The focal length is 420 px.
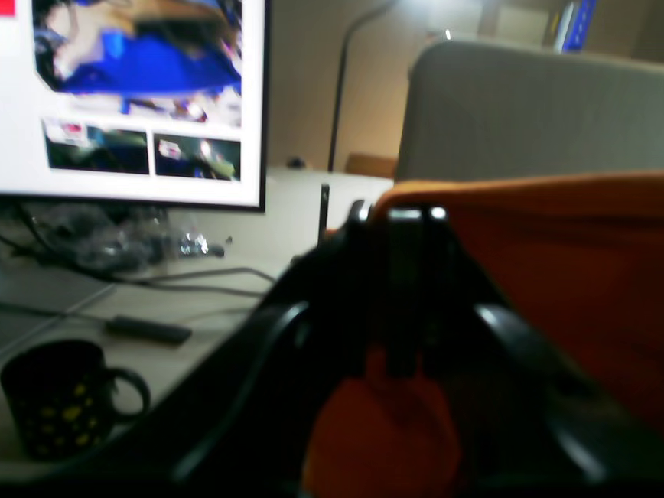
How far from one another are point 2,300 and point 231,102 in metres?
0.459

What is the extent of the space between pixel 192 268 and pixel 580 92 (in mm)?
755

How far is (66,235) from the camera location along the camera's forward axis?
80.6 cm

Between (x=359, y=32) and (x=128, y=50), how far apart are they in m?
1.570

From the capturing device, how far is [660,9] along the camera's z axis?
192.6 centimetres

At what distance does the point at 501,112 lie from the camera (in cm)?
66.7

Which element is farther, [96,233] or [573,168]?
[96,233]

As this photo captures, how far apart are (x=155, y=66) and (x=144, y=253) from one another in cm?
35.2

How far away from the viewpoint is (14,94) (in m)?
0.572

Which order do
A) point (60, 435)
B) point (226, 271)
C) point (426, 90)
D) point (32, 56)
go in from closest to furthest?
point (60, 435), point (32, 56), point (426, 90), point (226, 271)

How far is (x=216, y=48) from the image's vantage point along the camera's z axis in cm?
58.6

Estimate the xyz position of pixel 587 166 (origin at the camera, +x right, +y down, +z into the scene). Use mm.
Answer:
(448, -147, 677)

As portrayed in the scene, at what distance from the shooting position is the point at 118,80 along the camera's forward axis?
0.582 m

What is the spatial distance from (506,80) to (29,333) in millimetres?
794

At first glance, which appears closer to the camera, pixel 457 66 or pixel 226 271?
pixel 457 66

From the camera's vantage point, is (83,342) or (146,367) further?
(146,367)

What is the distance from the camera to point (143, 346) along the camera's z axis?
0.607m

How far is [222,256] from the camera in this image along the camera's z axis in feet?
2.864

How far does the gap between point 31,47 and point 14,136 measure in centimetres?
11.0

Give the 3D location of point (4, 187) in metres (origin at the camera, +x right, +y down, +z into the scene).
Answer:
(-0.410, -0.078, 0.594)

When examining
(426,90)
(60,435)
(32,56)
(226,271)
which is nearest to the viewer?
(60,435)

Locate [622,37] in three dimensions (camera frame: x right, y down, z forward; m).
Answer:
(1.531, -1.123, 2.014)

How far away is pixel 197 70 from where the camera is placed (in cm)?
58.9
